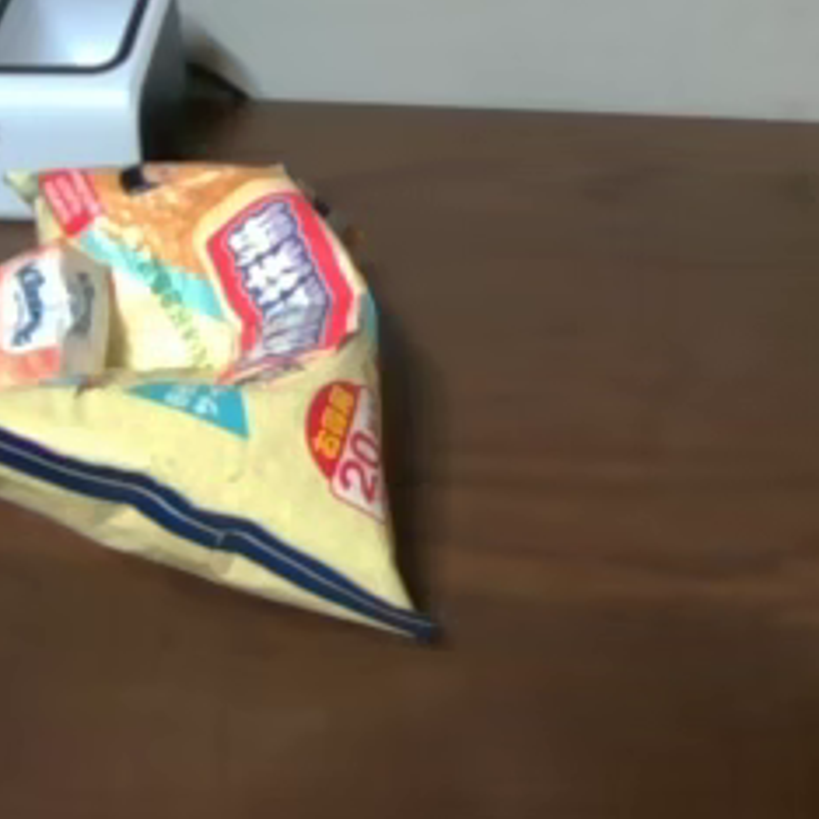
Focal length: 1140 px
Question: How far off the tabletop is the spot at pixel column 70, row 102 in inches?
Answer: 2.3 inches

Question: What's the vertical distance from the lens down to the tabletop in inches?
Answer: 9.7 inches

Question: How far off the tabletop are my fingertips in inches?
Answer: 6.6 inches

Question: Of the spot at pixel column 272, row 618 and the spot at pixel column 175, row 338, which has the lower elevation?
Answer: the spot at pixel column 272, row 618

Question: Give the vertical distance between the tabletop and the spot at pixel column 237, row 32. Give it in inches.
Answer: 1.5 inches

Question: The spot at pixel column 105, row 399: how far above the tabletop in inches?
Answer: 2.9 inches

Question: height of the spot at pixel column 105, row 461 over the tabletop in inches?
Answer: 2.6 inches

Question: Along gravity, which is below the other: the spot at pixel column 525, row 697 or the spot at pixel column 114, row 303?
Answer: the spot at pixel column 525, row 697

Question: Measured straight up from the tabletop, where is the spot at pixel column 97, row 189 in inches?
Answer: 2.7 inches

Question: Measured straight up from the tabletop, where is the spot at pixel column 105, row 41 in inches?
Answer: 2.7 inches

